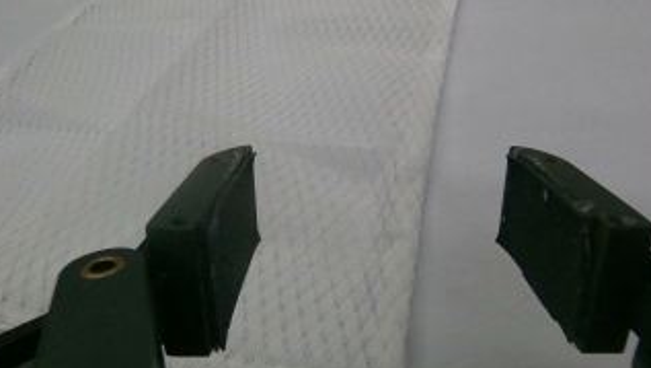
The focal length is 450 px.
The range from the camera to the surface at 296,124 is 9 in.
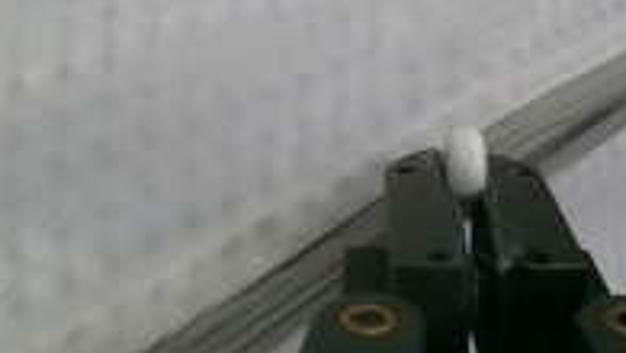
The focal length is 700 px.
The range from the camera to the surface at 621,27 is 7 in.
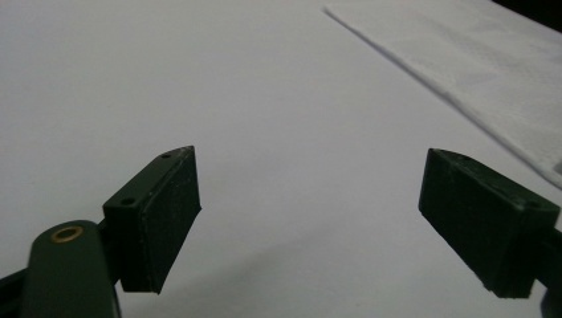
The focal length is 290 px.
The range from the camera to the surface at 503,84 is 12 in.
